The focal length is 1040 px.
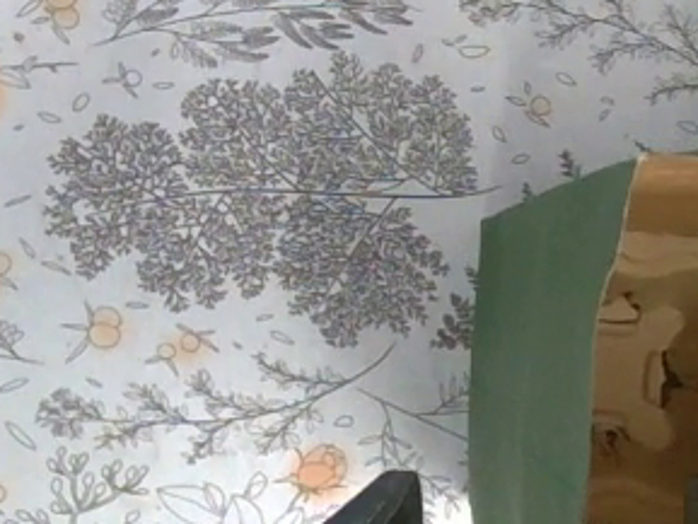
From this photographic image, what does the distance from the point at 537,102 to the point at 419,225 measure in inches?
2.57

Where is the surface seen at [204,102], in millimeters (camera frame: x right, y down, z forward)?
(-50, -57, 403)

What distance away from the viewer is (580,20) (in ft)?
1.297

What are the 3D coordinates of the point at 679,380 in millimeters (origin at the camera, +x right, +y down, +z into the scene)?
(122, 43, 367)

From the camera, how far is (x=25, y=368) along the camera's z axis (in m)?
0.406

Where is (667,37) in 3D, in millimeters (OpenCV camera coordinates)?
(123, -88, 394)

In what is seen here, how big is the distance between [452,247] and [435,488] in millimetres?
93

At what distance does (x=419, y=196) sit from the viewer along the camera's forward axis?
399mm

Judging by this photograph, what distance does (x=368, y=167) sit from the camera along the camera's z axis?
0.400 m

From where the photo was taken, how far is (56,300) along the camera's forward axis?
0.406 metres

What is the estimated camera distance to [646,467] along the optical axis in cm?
37.0

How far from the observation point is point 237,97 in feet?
1.319

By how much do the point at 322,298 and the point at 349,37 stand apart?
0.097m

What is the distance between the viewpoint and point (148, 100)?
404 millimetres

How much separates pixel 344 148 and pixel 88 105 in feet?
0.299

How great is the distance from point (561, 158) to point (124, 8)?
0.166 meters

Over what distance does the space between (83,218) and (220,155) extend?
54 millimetres

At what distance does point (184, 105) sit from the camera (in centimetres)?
40.3
